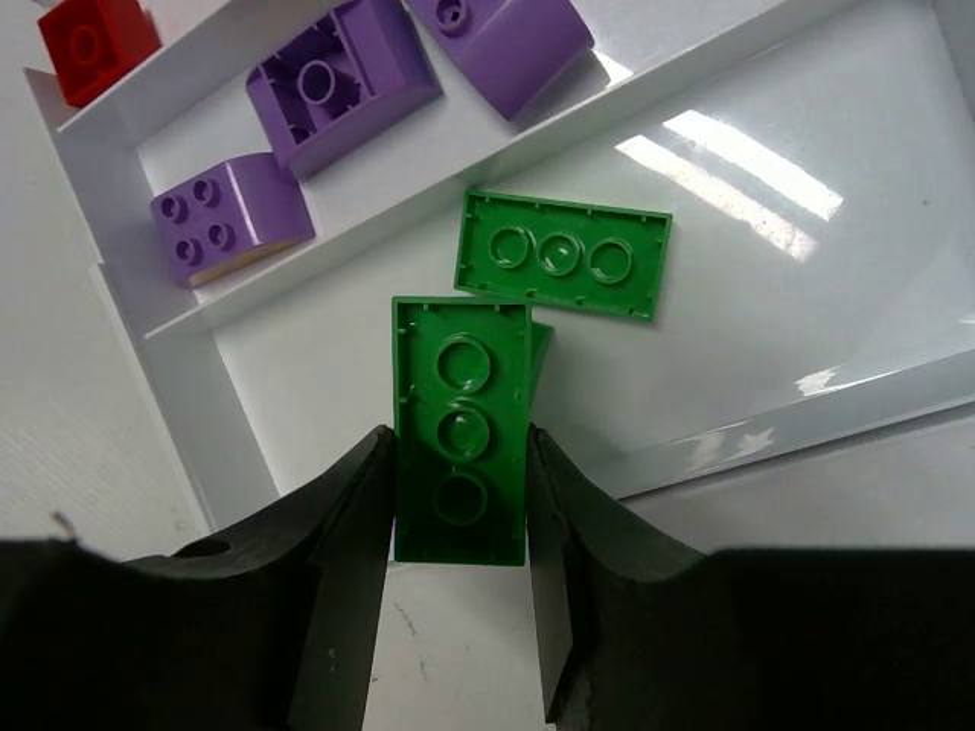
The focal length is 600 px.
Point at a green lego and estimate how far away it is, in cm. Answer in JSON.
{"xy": [529, 250], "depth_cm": 18.7}
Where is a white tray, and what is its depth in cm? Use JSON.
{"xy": [800, 130], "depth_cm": 16.8}
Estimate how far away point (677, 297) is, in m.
0.187
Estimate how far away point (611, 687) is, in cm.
6.7
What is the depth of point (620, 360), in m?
0.196
